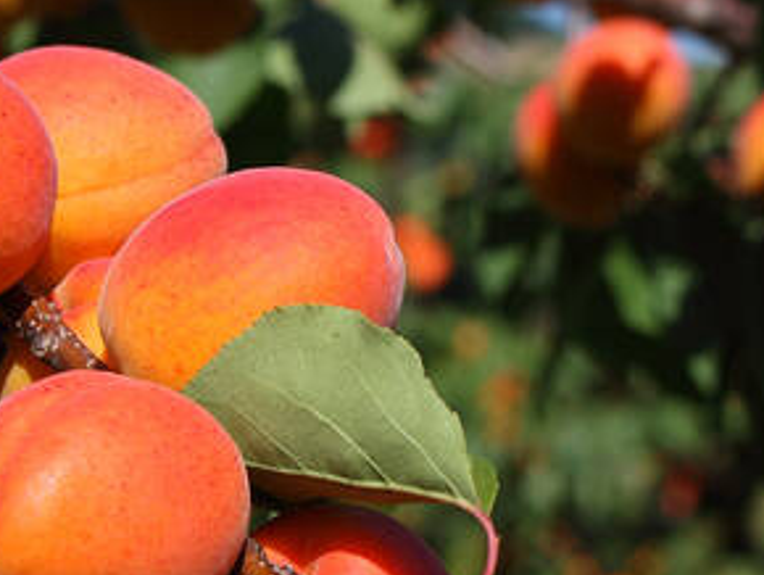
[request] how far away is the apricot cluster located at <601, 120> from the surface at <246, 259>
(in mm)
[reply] 505 mm.
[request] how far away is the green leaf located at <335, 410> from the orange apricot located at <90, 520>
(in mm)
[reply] 42 mm.
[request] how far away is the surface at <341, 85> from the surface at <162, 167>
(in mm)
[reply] 431 mm.
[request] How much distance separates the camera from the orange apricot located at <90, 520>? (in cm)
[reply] 31.8 cm.
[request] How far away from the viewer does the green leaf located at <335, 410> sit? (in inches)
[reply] 13.1 in.
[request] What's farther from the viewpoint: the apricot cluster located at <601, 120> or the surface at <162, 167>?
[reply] The apricot cluster located at <601, 120>.
